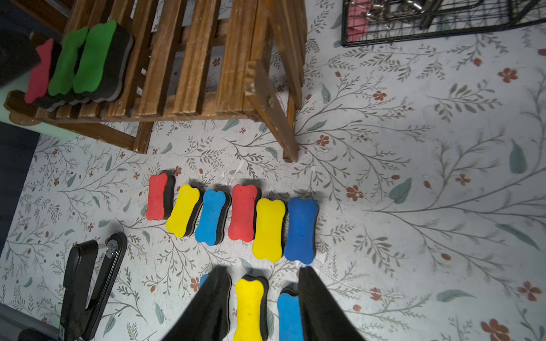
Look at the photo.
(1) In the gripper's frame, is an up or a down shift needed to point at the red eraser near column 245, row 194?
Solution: In the gripper frame, pointing straight at the red eraser near column 245, row 194 requires the gripper to move down.
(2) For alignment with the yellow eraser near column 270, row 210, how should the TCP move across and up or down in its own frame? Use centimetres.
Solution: It's 0.6 cm right and 7.0 cm down in the gripper's frame.
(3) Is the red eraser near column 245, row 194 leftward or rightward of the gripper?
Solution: Left.
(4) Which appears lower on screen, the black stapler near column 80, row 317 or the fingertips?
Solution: The black stapler near column 80, row 317 is lower in the picture.
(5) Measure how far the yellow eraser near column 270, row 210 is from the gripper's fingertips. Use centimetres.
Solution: 15.4 cm from the fingertips.
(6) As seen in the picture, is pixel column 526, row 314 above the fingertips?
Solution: No.
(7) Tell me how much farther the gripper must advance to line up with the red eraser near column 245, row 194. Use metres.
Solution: 0.157 m along the approach axis.
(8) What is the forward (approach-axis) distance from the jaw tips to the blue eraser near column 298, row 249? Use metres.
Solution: Looks like 0.100 m.
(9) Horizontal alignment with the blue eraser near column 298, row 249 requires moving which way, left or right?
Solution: Right, judging by the image.
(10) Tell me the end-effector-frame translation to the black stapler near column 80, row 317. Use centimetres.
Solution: The TCP reaches the black stapler near column 80, row 317 after a tool-frame translation of 28.6 cm left, 24.0 cm down and 10.3 cm forward.
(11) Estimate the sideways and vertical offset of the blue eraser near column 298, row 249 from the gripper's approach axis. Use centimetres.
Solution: To line the gripper up with the blue eraser near column 298, row 249 in its own frame, it should move 3.9 cm right and 9.5 cm down.
